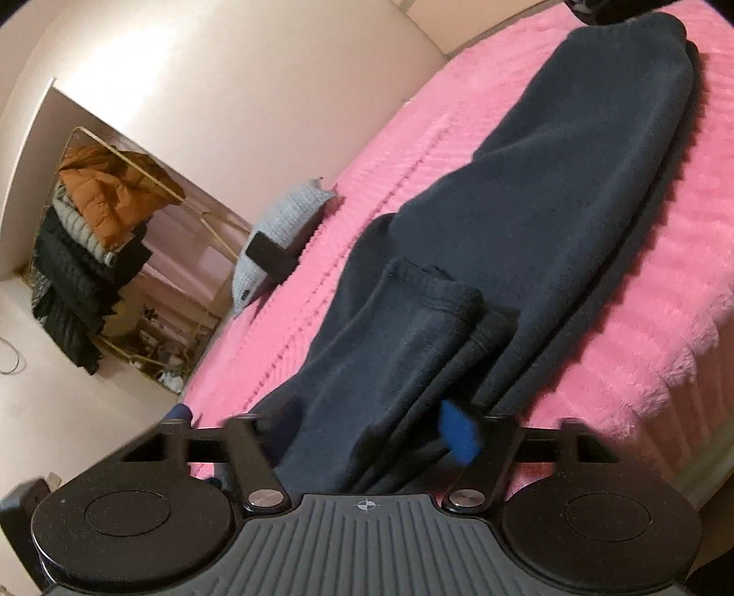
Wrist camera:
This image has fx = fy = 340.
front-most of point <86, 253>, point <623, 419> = point <623, 419>
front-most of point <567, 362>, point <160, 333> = point <567, 362>
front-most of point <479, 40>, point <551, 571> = point <551, 571>
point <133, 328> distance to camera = 2.03 meters
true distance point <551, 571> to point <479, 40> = 1.56 meters
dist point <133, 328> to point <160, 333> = 0.25 meters
